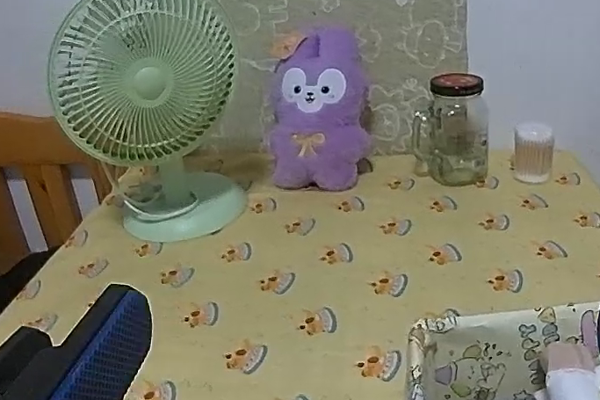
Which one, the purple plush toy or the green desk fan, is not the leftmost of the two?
the purple plush toy
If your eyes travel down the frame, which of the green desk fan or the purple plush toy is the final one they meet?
the purple plush toy
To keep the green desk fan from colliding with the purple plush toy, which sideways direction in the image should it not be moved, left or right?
right
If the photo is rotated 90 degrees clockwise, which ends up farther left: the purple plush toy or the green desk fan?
the purple plush toy
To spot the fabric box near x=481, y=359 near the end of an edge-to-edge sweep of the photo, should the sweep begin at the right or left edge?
left
